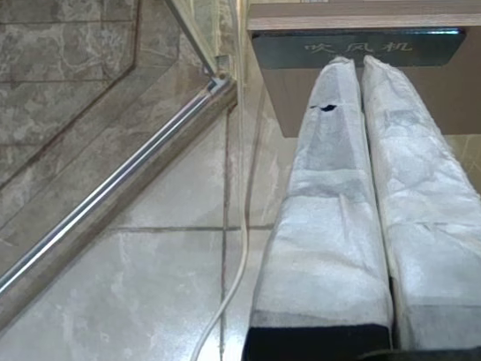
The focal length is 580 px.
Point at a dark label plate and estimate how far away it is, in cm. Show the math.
Position in the image: (407, 48)
Edge pixels: (254, 50), (458, 47)
Size in the image = sqrt((458 - 254)**2 + (50 - 47)**2) = 204 px
Actual size ~ 10.1 cm
Distance = focal length * actual size / size in the image = 580 * 10.1 / 204 = 28.7 cm
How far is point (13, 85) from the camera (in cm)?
65.9
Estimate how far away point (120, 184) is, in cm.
61.6
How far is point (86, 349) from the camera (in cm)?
59.8
